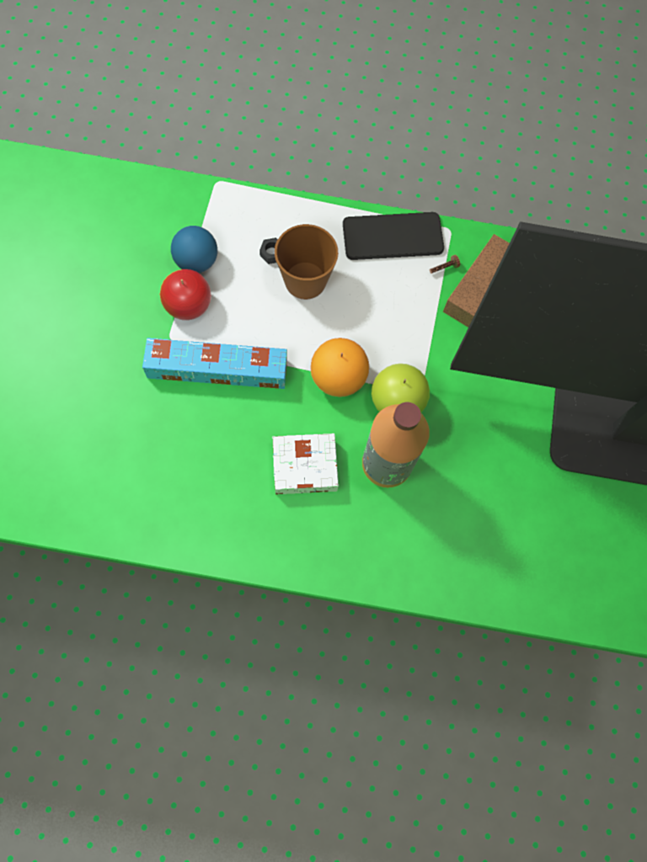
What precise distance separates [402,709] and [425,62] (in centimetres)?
169.5

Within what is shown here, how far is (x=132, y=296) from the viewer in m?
1.17

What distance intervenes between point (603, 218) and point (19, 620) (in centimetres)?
172.1

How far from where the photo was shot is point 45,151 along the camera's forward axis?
4.055ft

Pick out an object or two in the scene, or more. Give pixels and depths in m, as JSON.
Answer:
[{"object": "bottle", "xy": [395, 444], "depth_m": 0.946}, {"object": "nut", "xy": [264, 247], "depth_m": 1.181}]

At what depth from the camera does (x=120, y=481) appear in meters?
1.08

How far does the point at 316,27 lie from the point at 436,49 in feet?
1.12

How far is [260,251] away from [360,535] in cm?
43.6

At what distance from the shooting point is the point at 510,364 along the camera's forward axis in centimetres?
101.1

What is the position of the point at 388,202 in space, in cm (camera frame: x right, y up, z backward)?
(16.9, 59.2, -210.0)

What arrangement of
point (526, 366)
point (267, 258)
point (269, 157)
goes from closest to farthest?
point (526, 366) < point (267, 258) < point (269, 157)

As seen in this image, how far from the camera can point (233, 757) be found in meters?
1.67

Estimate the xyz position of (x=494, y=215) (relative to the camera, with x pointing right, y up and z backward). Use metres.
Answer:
(0.444, 0.559, -2.101)

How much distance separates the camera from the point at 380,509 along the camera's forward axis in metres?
1.08

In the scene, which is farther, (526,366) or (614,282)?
(526,366)

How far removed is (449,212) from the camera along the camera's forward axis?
2.10m

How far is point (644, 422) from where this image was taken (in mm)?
1041

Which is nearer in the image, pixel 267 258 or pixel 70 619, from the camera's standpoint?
pixel 267 258
